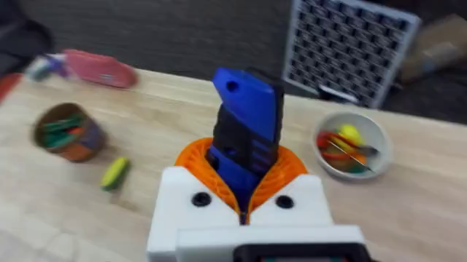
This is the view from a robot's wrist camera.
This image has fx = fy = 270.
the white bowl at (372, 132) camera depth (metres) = 0.58
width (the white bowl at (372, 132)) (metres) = 0.16
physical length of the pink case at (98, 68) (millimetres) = 228
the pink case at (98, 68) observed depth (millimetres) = 788
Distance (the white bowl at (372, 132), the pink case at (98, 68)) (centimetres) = 76
